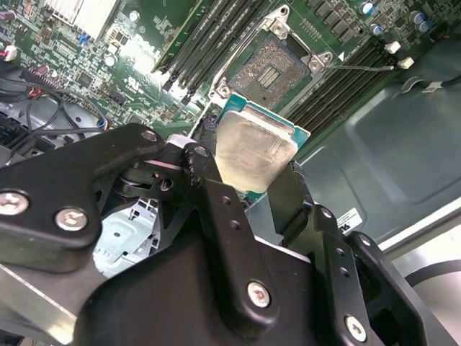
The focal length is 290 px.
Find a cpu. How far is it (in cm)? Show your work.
Pixel: (253, 143)
Edges: (215, 129), (284, 166)
Size in pixels = √((284 - 215)² + (166 - 129)²) = 78 px
Physical size ≈ 4.1 cm
Depth = focal length × physical size / size in pixels = 290 × 4.1 / 78 = 15.2 cm
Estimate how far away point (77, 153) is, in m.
0.078
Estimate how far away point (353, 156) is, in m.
0.255
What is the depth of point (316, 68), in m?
0.253
